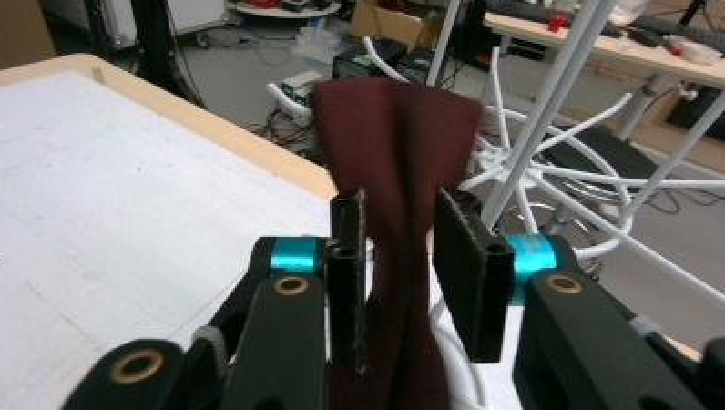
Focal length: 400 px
Input: camera to the dark red cloth near (x=403, y=163) distance pls
I need it in cm. Format: JSON
Output: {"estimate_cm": 11.0}
Input: Distance to the spot at pixel (x=152, y=316) exceeds distance to the spot at pixel (x=399, y=239) by how much, in cm? Format: JSON
Output: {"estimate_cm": 20.1}
Input: Tell me: the spot at pixel (x=190, y=53) or the spot at pixel (x=682, y=30), which is nearer the camera? Format: JSON
Output: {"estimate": "spot at pixel (x=682, y=30)"}
Input: Depth reading at the spot at pixel (x=153, y=327), in cm? Format: JSON
Output: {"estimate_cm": 30.2}
